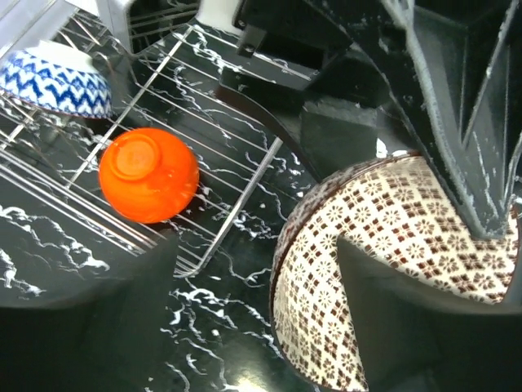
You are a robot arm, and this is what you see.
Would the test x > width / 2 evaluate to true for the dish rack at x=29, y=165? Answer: No
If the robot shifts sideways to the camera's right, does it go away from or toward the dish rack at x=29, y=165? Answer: Away from
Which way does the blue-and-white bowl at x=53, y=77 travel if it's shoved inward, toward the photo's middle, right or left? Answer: Right
